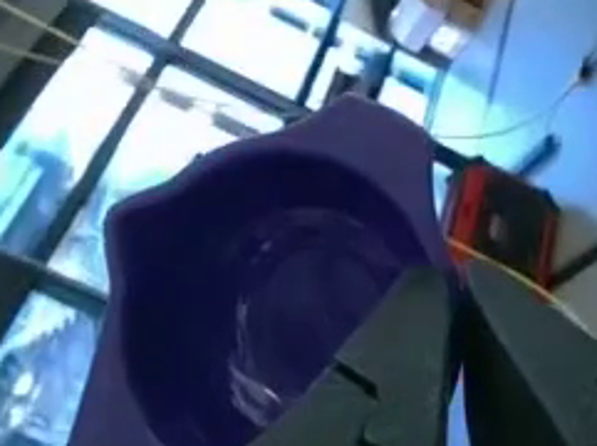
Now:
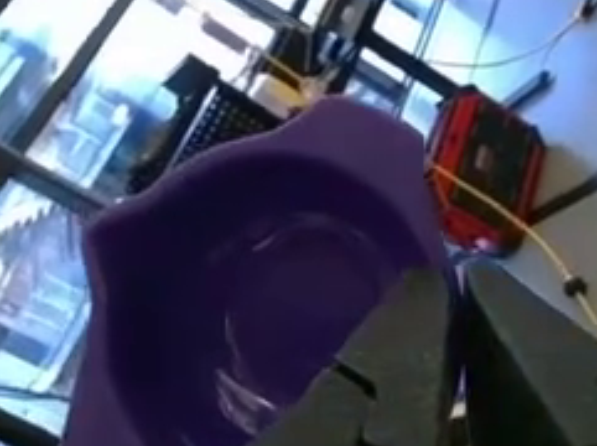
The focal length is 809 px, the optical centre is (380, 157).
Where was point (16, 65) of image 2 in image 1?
[34, 176]
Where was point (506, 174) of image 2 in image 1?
[521, 241]
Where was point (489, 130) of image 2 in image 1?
[500, 198]
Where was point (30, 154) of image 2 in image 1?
[52, 264]
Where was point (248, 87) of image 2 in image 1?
hidden
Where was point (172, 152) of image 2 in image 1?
hidden
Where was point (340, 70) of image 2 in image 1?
hidden
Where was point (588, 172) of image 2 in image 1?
out of view
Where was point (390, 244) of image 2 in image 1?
on the gripper
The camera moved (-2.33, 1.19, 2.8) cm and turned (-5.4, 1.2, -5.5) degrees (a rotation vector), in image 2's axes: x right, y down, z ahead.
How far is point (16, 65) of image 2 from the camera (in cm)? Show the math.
Match in image 1: (34, 176)
Lens distortion: small
Corrected for the turn = (34, 176) rotated by (5.4, -1.2, 5.5) degrees = (16, 65)
Parallax in x = 16 - 16 = 0 px, too small to triangulate
Depth ≈ 356.7 cm
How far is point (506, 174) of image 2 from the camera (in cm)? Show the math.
Match in image 1: (521, 241)
Lens distortion: small
Corrected for the turn = (521, 241) rotated by (5.4, -1.2, 5.5) degrees = (498, 177)
Parallax in x = 498 - 506 = -8 px, too small to triangulate
Depth ≈ 269.5 cm
